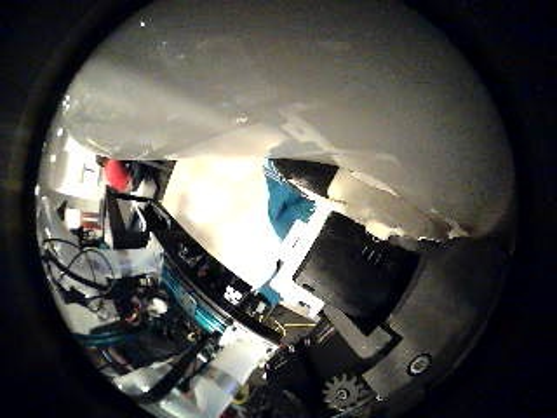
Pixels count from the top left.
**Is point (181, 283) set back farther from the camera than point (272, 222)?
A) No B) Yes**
B) Yes

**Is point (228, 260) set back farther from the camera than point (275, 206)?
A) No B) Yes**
B) Yes

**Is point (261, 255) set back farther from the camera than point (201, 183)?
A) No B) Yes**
A) No

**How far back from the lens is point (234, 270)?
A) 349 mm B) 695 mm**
A) 349 mm

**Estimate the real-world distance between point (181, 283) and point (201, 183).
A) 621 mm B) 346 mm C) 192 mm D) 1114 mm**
B) 346 mm

